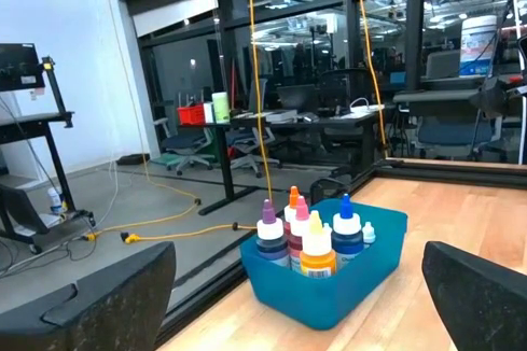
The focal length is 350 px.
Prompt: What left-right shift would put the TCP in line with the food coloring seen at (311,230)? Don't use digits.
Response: right three centimetres

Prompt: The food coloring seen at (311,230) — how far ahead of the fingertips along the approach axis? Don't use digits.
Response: twenty centimetres

